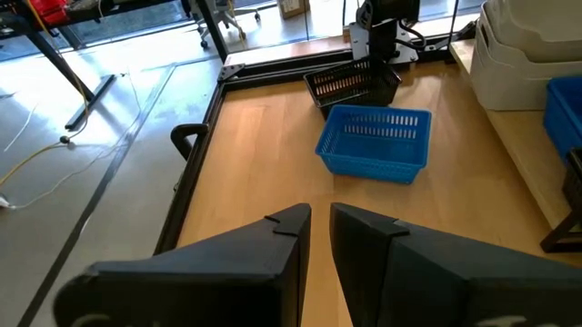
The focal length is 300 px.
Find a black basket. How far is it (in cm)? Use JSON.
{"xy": [360, 82], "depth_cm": 64.2}
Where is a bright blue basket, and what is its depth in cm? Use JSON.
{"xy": [373, 145], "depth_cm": 51.2}
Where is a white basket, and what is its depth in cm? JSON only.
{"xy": [536, 25], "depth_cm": 38.5}
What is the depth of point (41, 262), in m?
1.787
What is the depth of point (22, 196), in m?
2.279
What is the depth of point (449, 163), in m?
0.460
